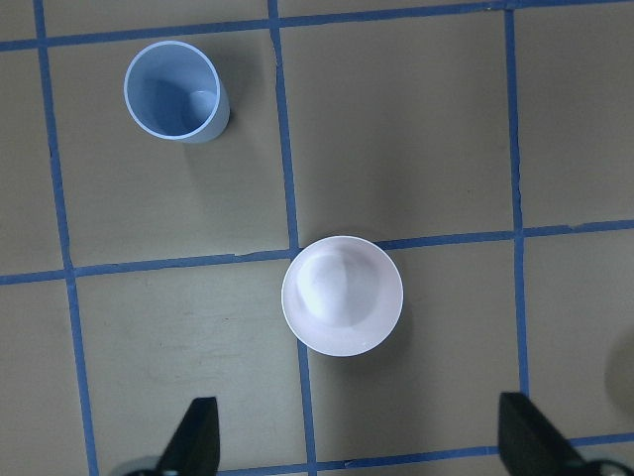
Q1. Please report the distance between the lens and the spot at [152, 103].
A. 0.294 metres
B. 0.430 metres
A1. B.

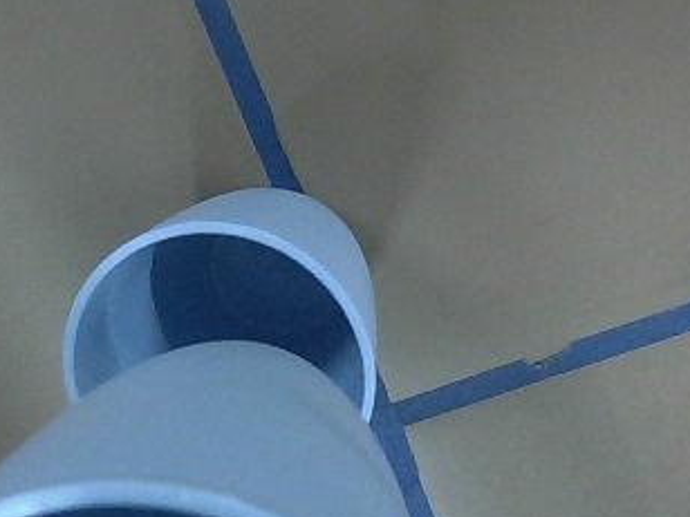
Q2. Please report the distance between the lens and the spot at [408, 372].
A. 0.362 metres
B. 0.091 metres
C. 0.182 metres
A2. A.

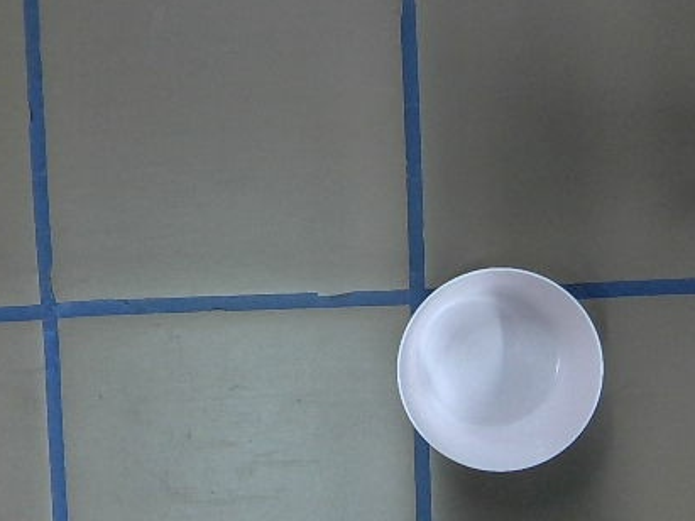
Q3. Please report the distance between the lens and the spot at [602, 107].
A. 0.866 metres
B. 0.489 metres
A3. B.

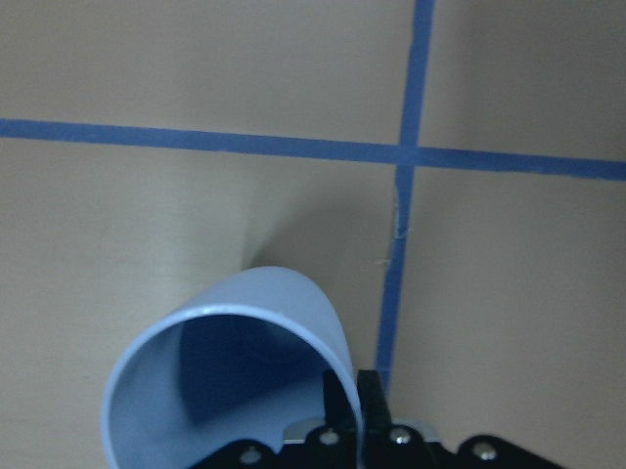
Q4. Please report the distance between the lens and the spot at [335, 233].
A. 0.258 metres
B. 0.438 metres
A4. A.

